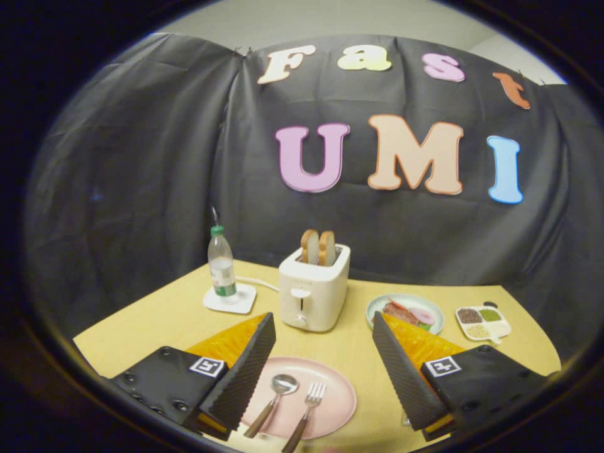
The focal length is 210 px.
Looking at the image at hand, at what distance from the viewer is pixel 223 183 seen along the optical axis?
90.3cm

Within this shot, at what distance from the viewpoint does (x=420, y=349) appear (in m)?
0.07

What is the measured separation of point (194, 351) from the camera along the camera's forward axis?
0.258ft

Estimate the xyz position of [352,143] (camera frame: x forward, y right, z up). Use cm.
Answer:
(68.1, 17.2, 34.9)

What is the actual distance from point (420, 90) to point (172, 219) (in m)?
1.25

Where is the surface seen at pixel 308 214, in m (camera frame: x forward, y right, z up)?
(0.799, 0.025, 0.052)

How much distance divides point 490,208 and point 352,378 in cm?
76.0

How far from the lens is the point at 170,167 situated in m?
0.78

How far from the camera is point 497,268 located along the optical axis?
19.89 inches

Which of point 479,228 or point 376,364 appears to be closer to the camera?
point 376,364

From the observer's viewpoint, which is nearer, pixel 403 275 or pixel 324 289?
pixel 324 289

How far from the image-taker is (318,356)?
12.90 inches

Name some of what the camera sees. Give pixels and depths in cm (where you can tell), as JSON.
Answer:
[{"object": "spoon", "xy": [280, 389]}, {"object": "small divided dish", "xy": [482, 323], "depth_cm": 30.5}, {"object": "white toaster", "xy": [312, 289], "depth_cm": 37.8}, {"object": "pink plate", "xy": [335, 393]}, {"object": "fork", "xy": [311, 402]}, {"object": "water bottle", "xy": [221, 265]}]

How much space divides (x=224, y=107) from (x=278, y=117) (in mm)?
360

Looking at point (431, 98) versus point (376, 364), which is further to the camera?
point (431, 98)

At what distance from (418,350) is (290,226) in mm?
772

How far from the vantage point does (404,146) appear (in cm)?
60.9

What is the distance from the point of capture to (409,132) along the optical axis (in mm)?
588
